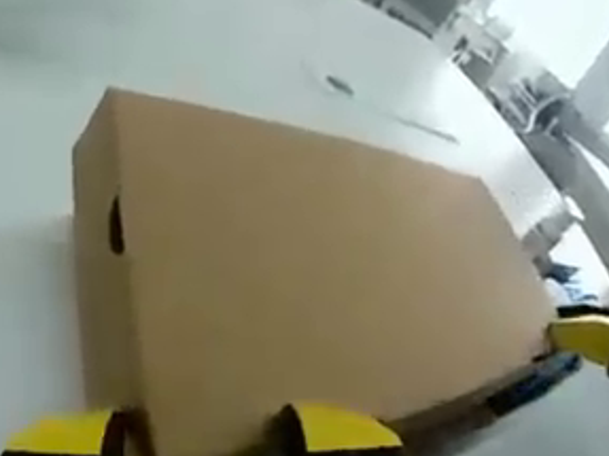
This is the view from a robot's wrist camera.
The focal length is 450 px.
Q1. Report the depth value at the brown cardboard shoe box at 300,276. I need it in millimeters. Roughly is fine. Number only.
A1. 158

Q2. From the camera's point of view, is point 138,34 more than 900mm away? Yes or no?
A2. No

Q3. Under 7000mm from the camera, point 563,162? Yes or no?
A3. Yes

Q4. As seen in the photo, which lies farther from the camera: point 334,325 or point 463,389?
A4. point 463,389

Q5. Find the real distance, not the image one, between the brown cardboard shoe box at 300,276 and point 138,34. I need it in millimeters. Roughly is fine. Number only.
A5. 355

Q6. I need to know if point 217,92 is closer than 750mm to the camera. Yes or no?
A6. Yes

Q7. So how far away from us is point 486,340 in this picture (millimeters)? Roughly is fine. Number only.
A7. 210

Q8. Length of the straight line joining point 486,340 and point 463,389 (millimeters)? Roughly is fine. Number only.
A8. 39

